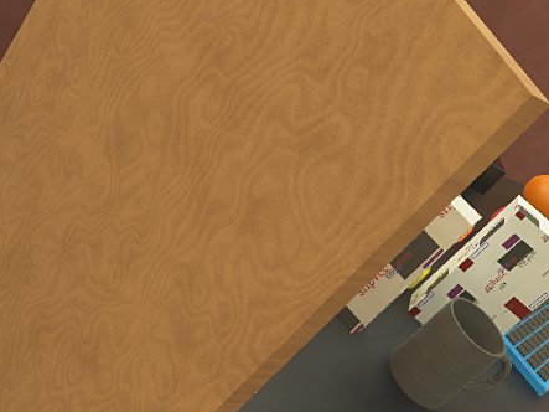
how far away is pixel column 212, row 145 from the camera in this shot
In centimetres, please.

I'd estimate 61.8 cm.

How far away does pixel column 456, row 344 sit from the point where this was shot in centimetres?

Its depth is about 76.6 cm.

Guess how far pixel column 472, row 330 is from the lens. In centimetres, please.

83.0 cm from the camera.

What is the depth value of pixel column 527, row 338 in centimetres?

Close to 104.0 cm.

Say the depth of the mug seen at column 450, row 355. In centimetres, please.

Close to 77.1 cm.

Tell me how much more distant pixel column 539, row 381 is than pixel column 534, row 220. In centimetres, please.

By about 12.9 cm.

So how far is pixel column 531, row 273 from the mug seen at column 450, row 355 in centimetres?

15.8 cm

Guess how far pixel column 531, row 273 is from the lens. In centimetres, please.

Estimated at 86.2 cm.

